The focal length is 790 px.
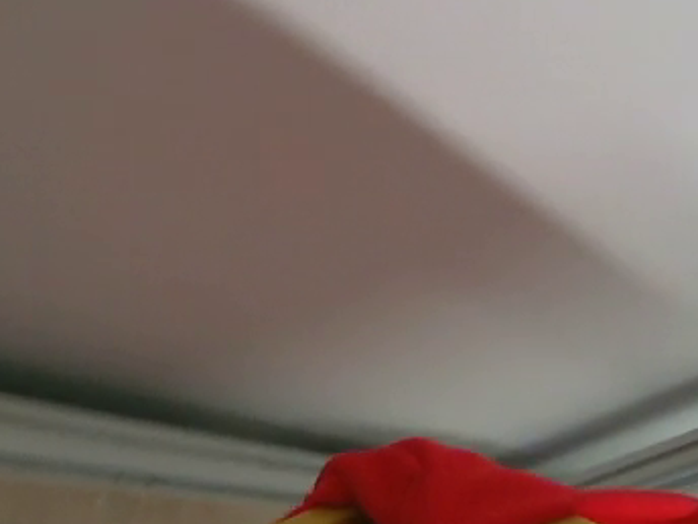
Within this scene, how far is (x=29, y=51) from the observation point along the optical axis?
37.0 centimetres

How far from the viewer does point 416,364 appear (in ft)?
2.376

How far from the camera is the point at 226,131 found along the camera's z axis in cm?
42.9

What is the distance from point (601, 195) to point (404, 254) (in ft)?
0.468

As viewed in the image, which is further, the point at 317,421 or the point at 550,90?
the point at 317,421

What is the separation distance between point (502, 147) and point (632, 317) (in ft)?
1.048

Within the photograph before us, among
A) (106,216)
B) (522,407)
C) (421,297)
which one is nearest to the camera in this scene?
(106,216)

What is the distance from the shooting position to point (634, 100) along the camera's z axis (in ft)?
1.478

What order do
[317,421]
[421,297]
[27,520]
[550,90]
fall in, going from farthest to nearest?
1. [317,421]
2. [421,297]
3. [27,520]
4. [550,90]

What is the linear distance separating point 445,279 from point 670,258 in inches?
7.56

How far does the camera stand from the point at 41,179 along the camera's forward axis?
1.459 ft

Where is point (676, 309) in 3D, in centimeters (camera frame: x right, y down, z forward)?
(30.3, 4.4, 71.2)

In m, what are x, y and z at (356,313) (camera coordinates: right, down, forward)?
(0.007, 0.040, 0.624)

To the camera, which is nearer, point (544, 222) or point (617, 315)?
point (544, 222)

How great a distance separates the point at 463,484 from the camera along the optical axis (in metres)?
0.081

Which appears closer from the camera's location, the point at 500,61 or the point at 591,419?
the point at 500,61

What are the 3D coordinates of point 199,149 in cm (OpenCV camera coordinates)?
(-8.1, -6.2, 44.0)

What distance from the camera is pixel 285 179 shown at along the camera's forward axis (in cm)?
47.0

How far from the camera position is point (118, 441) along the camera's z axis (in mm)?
610

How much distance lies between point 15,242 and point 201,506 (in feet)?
0.859

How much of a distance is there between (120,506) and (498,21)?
42.2 cm

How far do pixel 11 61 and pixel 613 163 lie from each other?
355mm

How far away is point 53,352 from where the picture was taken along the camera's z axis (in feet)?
1.986
